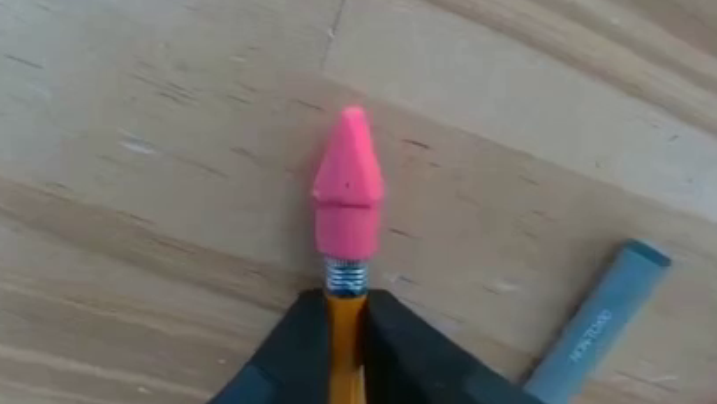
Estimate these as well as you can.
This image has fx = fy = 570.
From the camera, how far is the spot at (90, 161)? Give it in m. -> 0.099 m or so.
Need to know the nearer one: the spot at (198, 27) or the spot at (659, 260). -> The spot at (198, 27) is in front.
Please report the distance between the lens and the spot at (346, 143). Give it in m. -> Depth: 0.097 m.
Camera-to-spot at (27, 383) range? Give it in m. -> Roughly 0.108 m.
Depth reading at the spot at (199, 261)? Give it in m. -> The depth is 0.107 m.
Give me the range from the camera to the spot at (339, 351). Give it in m. -> It's roughly 0.103 m from the lens.
Calculate the distance from the spot at (27, 383) to the spot at (346, 143). Give it in m. -> I get 0.081 m.
